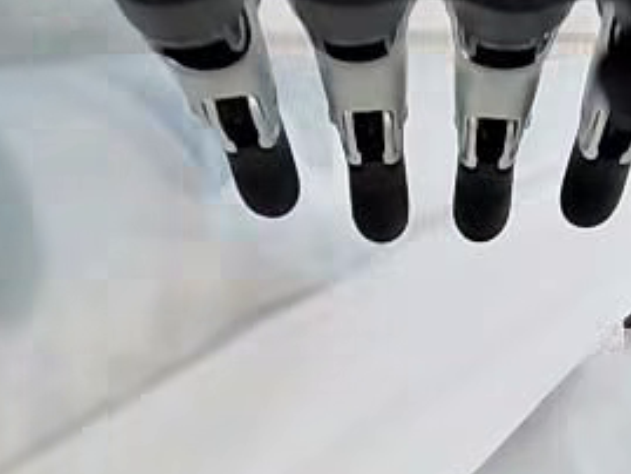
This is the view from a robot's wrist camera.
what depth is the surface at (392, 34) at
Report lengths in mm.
128 millimeters.
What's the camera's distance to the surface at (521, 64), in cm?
14.5 centimeters.
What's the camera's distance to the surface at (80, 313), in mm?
212 millimeters.
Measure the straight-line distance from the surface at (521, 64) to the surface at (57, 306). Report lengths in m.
0.136 meters.
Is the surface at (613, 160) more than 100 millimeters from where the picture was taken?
Yes.
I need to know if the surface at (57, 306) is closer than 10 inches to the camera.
Yes.
